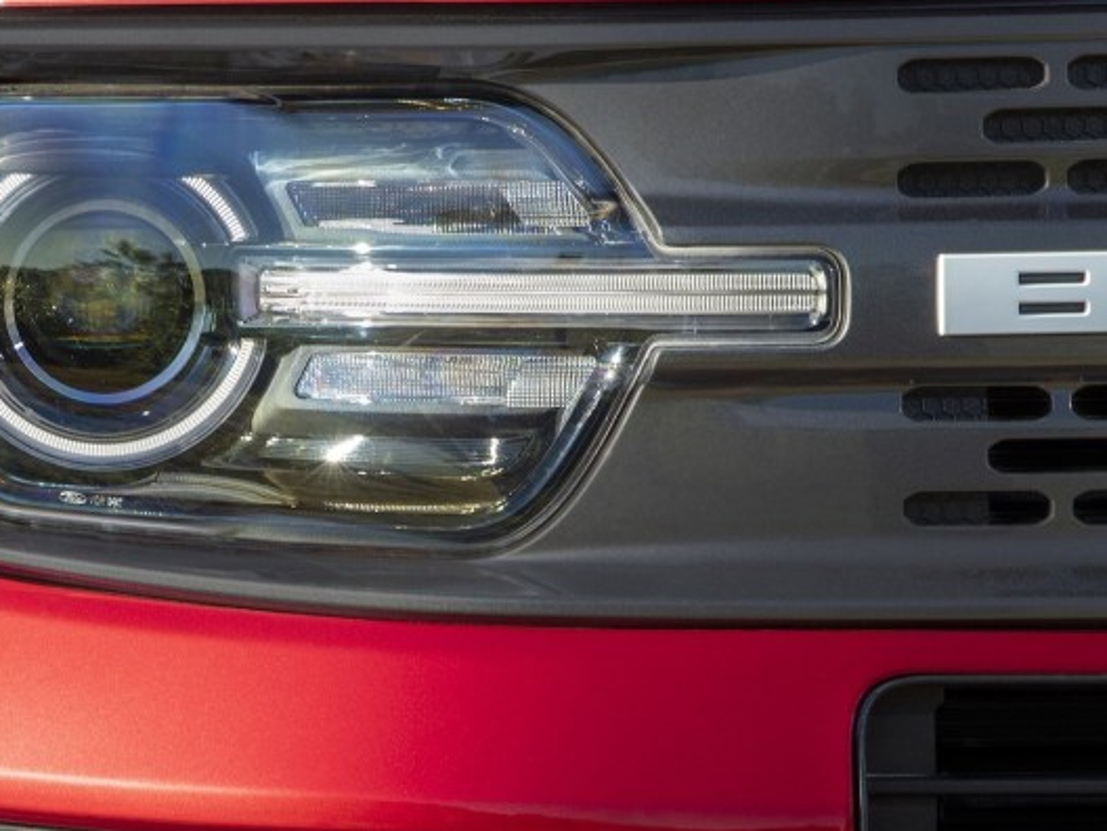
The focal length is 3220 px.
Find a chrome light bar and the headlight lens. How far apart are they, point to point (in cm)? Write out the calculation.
Chrome light bar: pixel (552, 296), depth ≈ 146.5 cm
Headlight lens: pixel (277, 309), depth ≈ 147.9 cm
Offset in the image plane ≈ 12.5 cm
Depth offset = 147.9 - 146.5 = 1.4 cm
Distance = √(offset in the image plane² + depth offset²) = √(12.5² + 1.4²) = 12.6 cm
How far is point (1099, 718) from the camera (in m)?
1.472
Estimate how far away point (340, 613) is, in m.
1.450
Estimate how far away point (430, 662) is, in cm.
143.9
